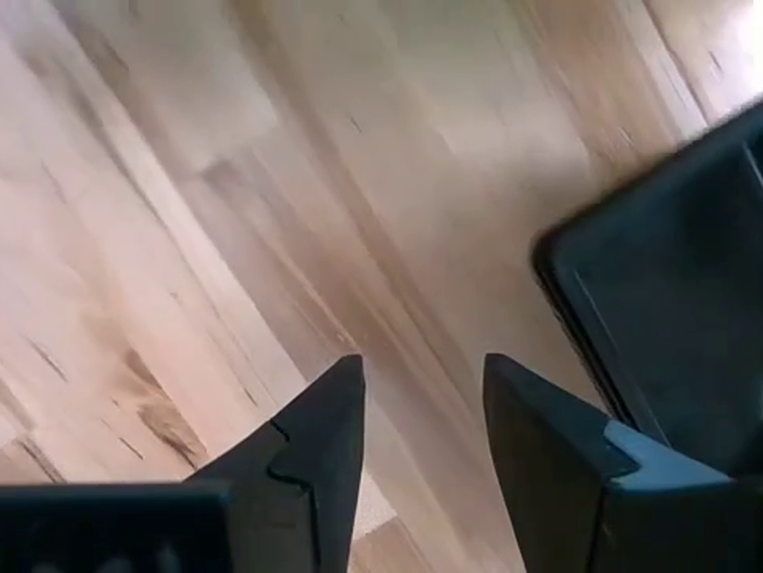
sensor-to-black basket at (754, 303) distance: 20 cm.
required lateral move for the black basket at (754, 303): Right.
